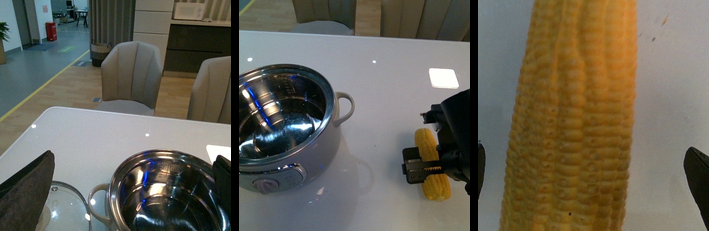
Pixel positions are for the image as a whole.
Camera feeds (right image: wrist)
Depth aside, aligning with the corn near (573,104) needs a move of 5mm left and 30mm up.
Looking through the camera, the corn near (573,104) is about 76mm away.
